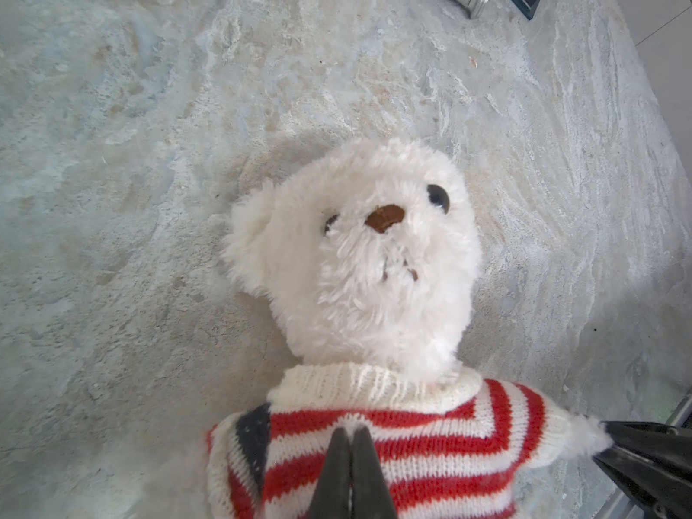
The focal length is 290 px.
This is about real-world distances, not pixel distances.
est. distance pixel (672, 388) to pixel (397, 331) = 41.7 cm
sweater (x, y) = (443, 449)
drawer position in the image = no drawer in view
